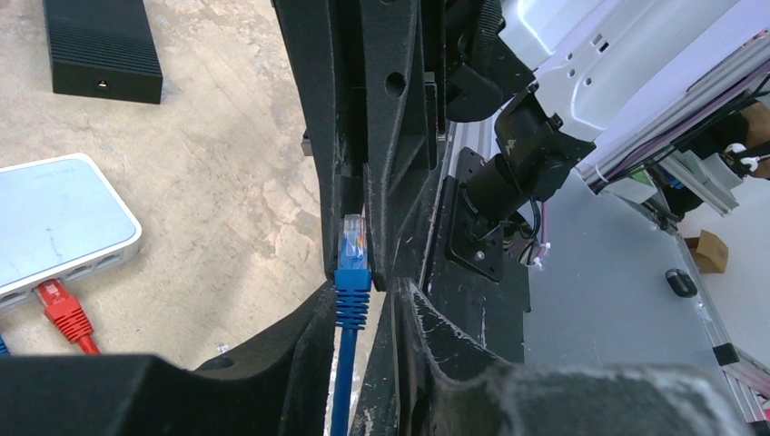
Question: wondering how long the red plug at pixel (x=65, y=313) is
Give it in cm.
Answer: 4.2

